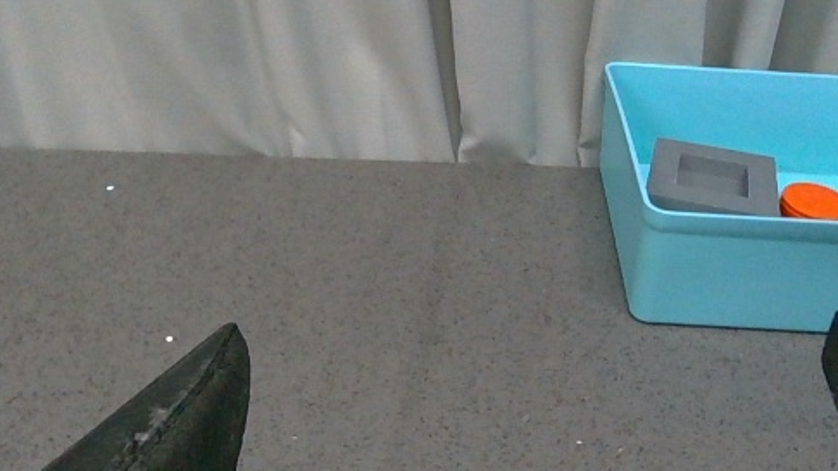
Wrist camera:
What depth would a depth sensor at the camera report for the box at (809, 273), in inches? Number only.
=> 17.5
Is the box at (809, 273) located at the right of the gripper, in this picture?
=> yes
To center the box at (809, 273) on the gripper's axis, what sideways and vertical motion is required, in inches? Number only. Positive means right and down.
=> [8.5, 7.4]
